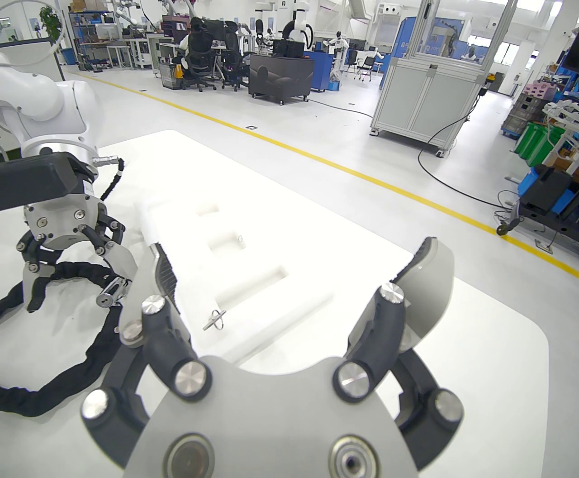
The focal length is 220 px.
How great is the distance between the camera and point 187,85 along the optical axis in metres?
3.837

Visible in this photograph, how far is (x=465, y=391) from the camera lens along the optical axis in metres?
0.223

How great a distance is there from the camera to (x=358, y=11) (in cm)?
407.1

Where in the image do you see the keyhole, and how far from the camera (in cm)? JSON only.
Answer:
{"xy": [105, 301], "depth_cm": 24.9}

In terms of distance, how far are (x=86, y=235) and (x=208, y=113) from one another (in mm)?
3150

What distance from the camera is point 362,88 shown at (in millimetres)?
4907

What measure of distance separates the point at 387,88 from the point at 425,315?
3054 mm

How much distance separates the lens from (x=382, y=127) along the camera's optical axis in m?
2.611

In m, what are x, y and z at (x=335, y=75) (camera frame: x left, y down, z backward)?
(-1.164, -3.189, -4.266)

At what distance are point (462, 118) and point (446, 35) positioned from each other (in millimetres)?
946

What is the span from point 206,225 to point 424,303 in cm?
32.0

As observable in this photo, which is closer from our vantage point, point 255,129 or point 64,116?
point 64,116

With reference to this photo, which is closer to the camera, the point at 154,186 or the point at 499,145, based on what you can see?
the point at 154,186

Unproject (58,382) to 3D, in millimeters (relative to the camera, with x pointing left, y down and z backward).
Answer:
(222, 153, -199)

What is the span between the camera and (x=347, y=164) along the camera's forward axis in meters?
2.035

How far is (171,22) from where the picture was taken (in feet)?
12.188

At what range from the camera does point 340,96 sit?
4.173 m

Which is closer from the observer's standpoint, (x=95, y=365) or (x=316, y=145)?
(x=95, y=365)
